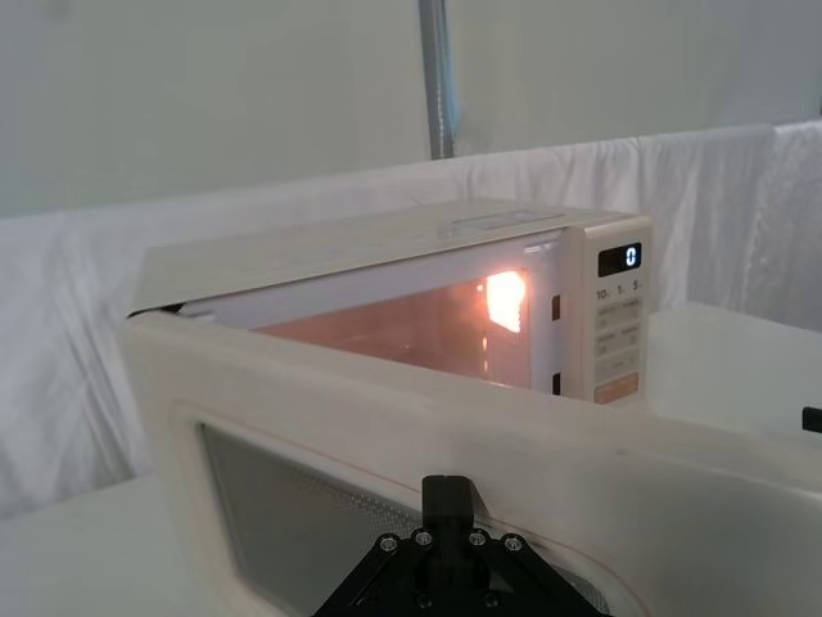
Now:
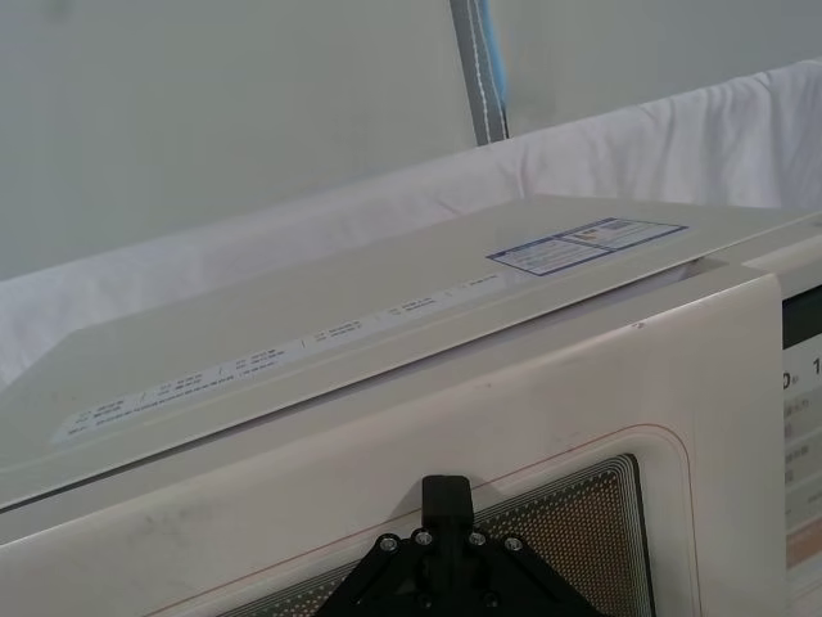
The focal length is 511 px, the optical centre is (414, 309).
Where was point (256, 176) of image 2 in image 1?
[256, 160]
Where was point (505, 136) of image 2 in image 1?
[454, 154]
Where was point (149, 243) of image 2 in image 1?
[196, 196]
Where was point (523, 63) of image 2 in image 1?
[471, 102]
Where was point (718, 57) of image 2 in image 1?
[613, 120]
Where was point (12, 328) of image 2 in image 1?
[91, 244]
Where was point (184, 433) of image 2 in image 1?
[316, 272]
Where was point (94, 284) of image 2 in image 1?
[155, 220]
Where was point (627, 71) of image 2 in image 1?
[547, 120]
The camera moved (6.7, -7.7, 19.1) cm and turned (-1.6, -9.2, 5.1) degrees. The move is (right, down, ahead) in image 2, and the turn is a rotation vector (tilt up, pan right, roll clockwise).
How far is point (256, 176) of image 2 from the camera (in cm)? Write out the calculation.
In image 1: (256, 160)
Lens distortion: small
With the camera's turn undone = (256, 160) rotated by (1.6, 9.2, -5.1) degrees = (329, 161)
Shift in x = 329 - 256 = 73 px
Pixels from centre = 329 - 414 = -85 px
Depth = (focal length · move right - pixels from centre · move ahead) / shift = (511 · 6.7 - (-85) · 19.1) / 73 = (3423.7 - (-1623.5)) / 73 = 5047.2 / 73 = 69.1 cm
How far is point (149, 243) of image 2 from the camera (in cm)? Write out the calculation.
In image 1: (196, 196)
Lens distortion: small
With the camera's turn undone = (196, 196) rotated by (1.6, 9.2, -5.1) degrees = (277, 203)
Shift in x = 277 - 149 = 128 px
Pixels from centre = 277 - 414 = -137 px
Depth = (focal length · move right - pixels from centre · move ahead) / shift = (511 · 6.7 - (-137) · 19.1) / 128 = (3423.7 - (-2616.7)) / 128 = 6040.4 / 128 = 47.2 cm
